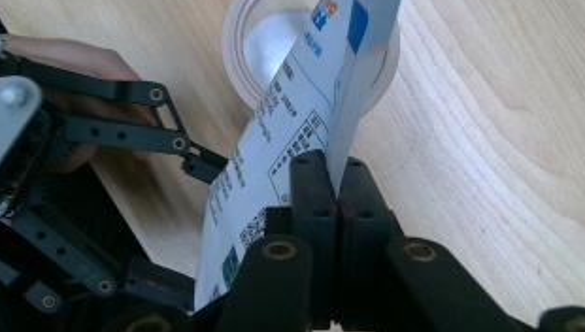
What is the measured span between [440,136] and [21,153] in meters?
0.235

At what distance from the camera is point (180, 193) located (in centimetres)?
26.6

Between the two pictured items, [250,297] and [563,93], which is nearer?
[250,297]

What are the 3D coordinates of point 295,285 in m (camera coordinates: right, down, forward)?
(0.000, 0.019, 0.064)

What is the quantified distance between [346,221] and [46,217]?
4.97 inches

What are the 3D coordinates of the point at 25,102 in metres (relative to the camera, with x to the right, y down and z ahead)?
(-0.072, -0.017, 0.110)

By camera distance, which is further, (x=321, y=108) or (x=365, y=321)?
(x=321, y=108)

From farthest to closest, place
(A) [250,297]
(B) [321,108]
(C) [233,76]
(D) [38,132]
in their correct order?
1. (C) [233,76]
2. (D) [38,132]
3. (B) [321,108]
4. (A) [250,297]

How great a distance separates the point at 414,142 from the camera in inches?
10.78

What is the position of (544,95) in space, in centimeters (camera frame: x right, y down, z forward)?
(17.1, -4.8, 27.9)

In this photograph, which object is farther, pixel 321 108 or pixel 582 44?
pixel 582 44

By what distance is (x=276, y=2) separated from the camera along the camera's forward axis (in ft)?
0.644

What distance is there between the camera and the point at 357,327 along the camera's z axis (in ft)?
0.277

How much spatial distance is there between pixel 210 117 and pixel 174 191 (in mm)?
53

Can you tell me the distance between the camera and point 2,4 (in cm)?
26.5

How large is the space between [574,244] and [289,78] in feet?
0.806

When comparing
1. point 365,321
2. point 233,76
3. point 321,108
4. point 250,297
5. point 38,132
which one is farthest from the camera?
point 233,76

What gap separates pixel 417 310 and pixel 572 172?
0.914 ft

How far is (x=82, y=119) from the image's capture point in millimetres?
158

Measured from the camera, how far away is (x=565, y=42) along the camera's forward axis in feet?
0.918

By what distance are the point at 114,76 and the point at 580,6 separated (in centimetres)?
30.2

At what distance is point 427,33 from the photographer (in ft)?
0.905

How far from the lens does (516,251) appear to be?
27.6cm
